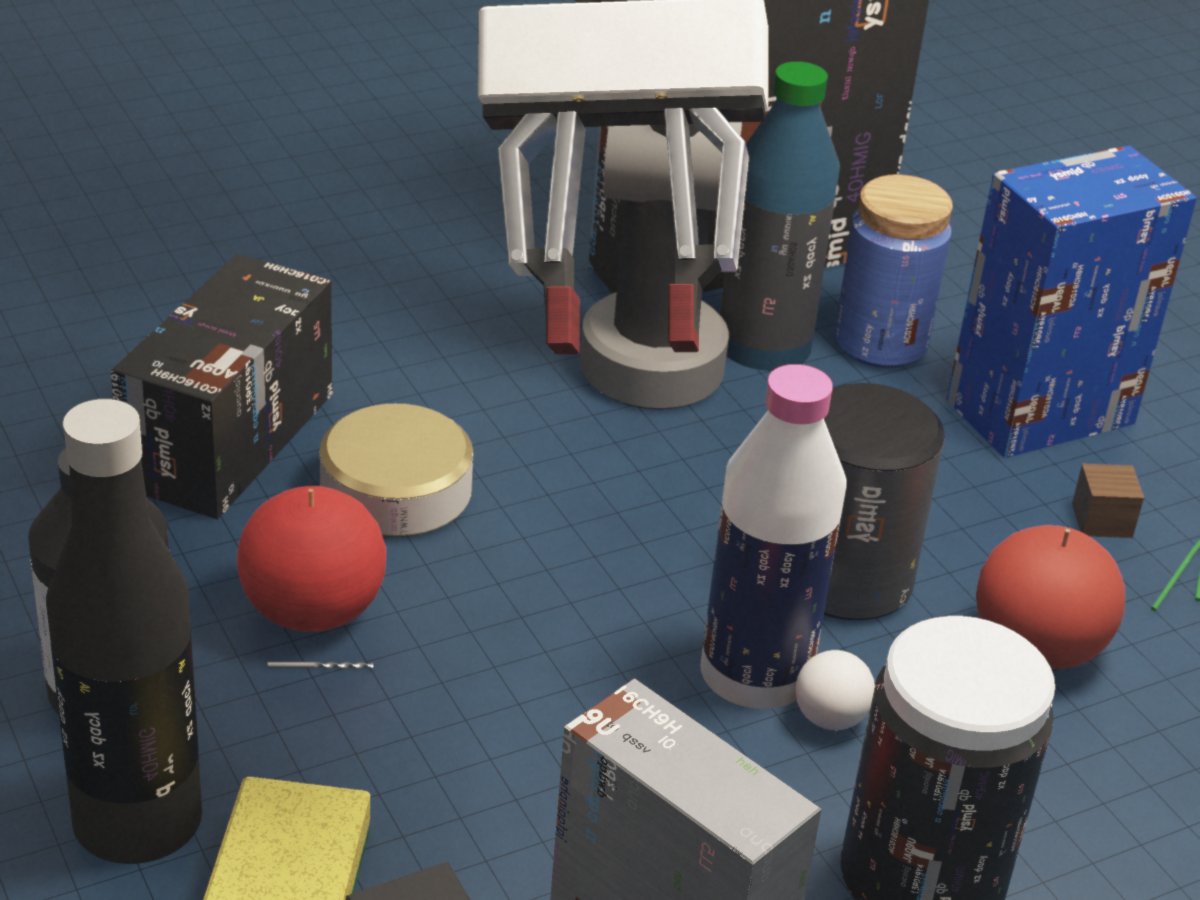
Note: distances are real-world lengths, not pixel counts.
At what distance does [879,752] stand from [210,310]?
0.479m

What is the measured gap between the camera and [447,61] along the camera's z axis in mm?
1629

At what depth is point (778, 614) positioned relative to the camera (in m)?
1.047

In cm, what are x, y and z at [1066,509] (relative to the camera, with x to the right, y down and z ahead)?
(27.1, 3.5, 123.6)

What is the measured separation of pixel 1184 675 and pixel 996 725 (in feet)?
0.903

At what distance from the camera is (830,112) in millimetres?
1351

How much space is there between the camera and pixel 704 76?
859 millimetres

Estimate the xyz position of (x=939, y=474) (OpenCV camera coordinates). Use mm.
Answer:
(200, 14, 1255)

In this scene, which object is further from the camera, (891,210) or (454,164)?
(454,164)

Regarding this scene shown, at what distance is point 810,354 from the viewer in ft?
4.414

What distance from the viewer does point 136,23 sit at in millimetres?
1644

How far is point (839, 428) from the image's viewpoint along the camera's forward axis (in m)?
1.097

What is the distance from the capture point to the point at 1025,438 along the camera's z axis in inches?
49.92

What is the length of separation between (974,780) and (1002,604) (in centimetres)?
20.3

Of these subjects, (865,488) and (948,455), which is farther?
(948,455)

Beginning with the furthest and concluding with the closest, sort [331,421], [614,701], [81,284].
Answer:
[81,284] → [331,421] → [614,701]

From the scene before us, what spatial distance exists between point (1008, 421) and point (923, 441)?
0.181 metres

